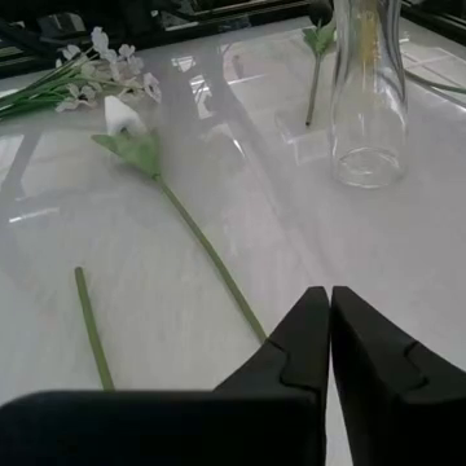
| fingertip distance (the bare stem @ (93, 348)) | 167 mm. |
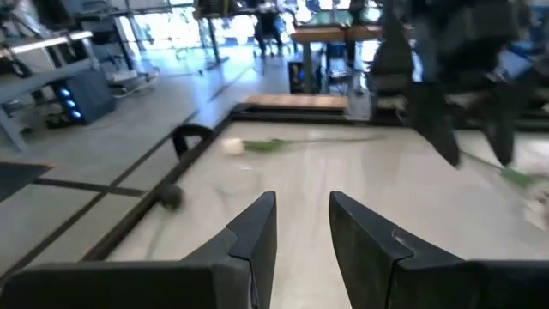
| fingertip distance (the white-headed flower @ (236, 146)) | 449 mm. |
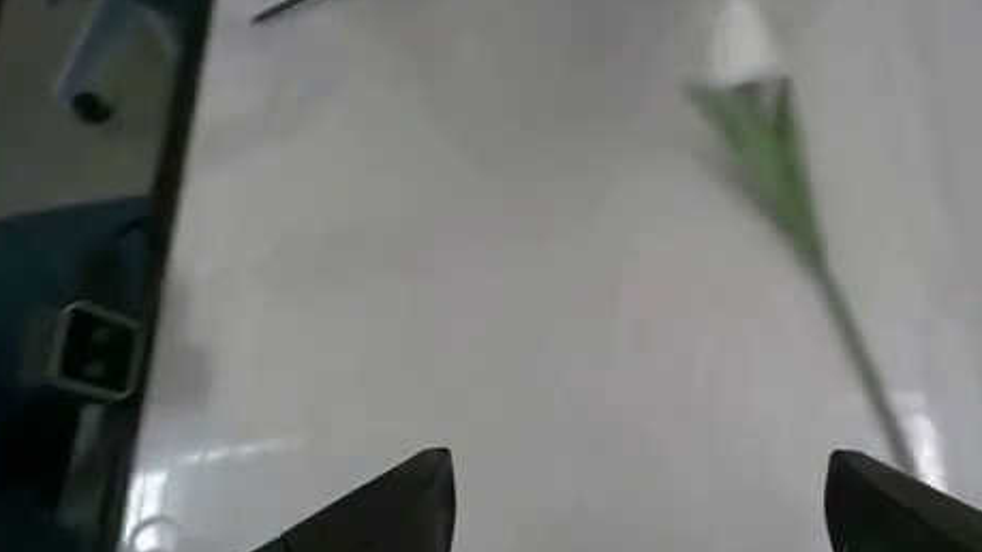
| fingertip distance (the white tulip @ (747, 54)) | 272 mm. |
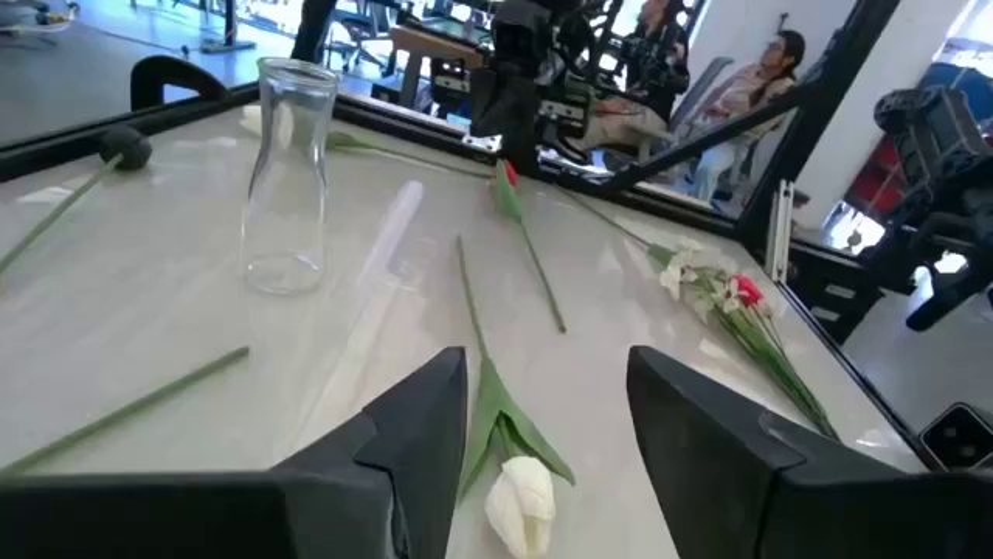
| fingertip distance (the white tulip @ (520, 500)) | 121 mm. |
